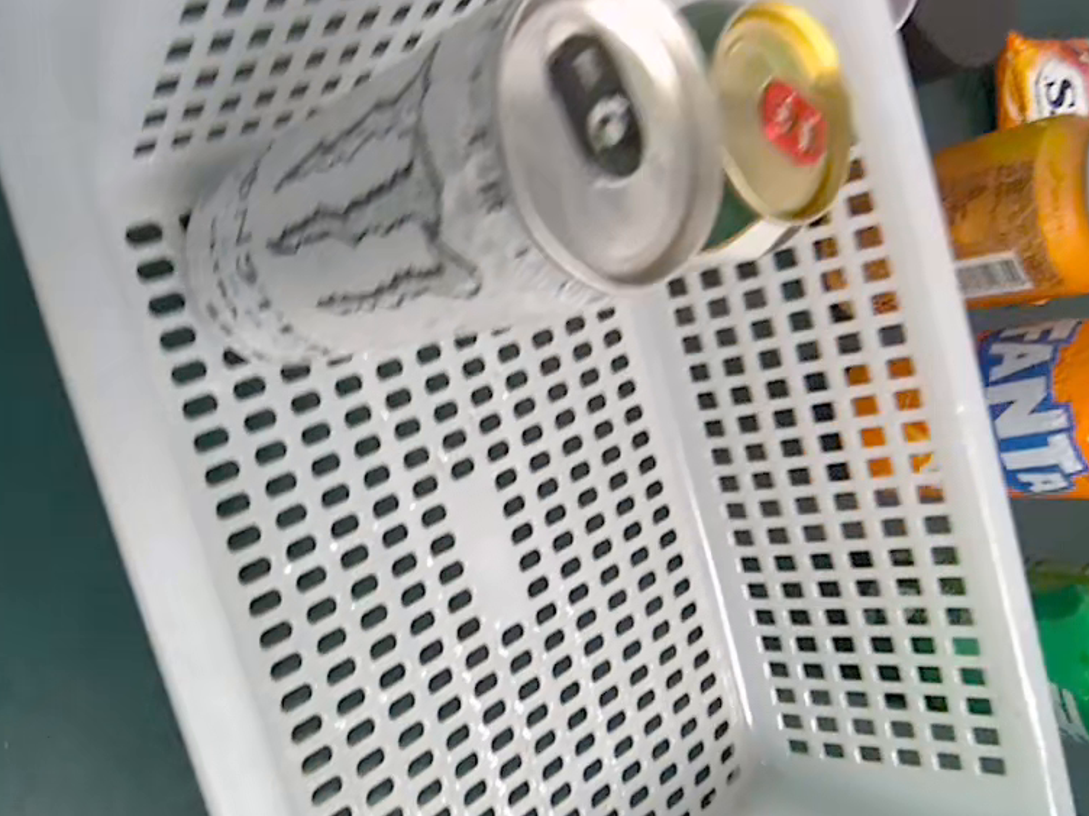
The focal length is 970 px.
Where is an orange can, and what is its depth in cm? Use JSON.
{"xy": [1052, 190], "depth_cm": 38.2}
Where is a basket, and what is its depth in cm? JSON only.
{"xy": [588, 593], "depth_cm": 32.6}
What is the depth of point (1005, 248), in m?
0.398
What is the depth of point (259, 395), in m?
0.260
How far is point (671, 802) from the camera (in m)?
0.345
